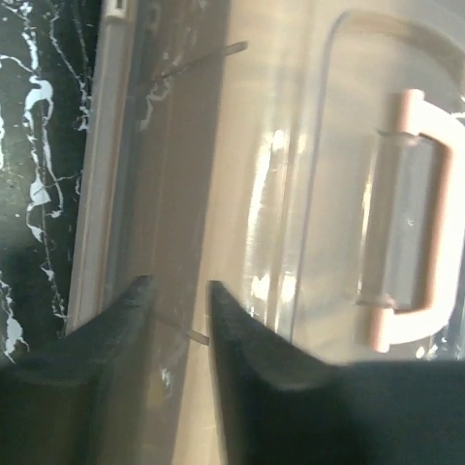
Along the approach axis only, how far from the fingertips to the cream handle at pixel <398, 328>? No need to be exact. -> 0.01 meters
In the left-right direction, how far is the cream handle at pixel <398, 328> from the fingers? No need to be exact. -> 0.10 meters to the right
